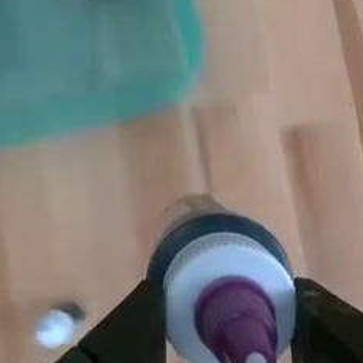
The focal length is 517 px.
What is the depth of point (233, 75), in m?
0.289
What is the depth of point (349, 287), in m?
0.281
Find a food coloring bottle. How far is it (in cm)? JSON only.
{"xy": [221, 306], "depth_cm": 9.5}
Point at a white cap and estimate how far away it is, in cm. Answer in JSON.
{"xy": [207, 273], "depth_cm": 10.0}
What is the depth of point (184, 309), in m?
0.101
